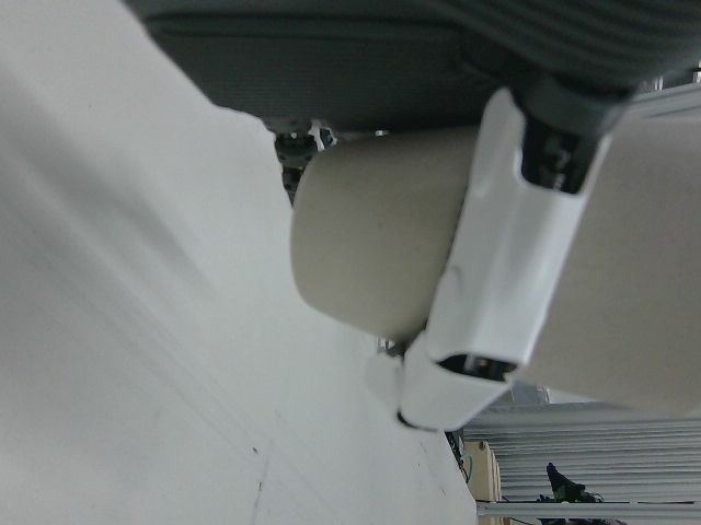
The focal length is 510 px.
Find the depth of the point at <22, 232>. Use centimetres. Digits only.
24

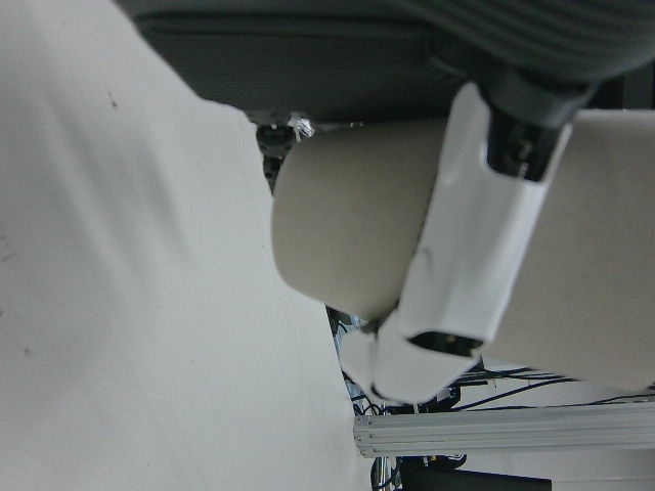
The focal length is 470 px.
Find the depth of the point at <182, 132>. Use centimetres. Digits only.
35

